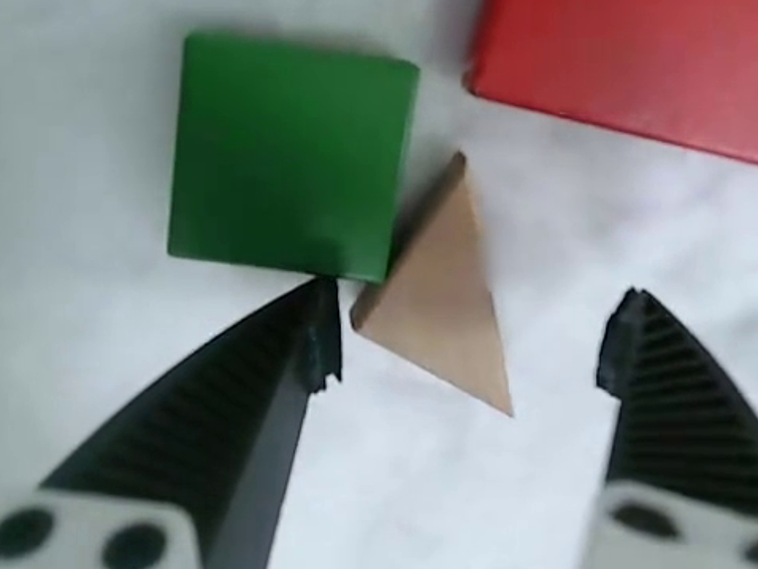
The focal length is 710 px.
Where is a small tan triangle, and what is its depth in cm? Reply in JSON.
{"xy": [441, 292], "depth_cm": 11.9}
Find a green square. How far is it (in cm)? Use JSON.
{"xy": [289, 154], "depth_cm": 10.6}
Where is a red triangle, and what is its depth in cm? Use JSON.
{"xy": [649, 16], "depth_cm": 10.4}
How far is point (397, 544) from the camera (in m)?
0.146
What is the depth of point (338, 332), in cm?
12.0
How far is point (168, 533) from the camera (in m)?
0.070
